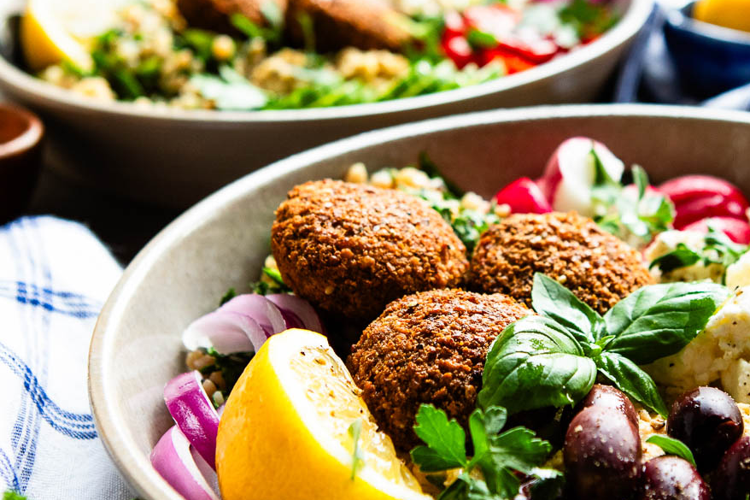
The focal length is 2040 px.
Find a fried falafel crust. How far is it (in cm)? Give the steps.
Pixel: (361, 246)
Edge pixels: (271, 236), (466, 261)
Apparent span = √((466 - 271)² + (261 - 236)²) = 197 px
Physical span ≈ 5.0 cm
Depth = focal length × physical span / apparent span = 2040 × 5.0 / 197 = 51.8 cm
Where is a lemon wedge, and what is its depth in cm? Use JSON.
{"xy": [313, 455], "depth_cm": 43.8}
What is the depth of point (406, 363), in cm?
47.5
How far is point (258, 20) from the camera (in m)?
0.702
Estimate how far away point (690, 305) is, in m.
0.480
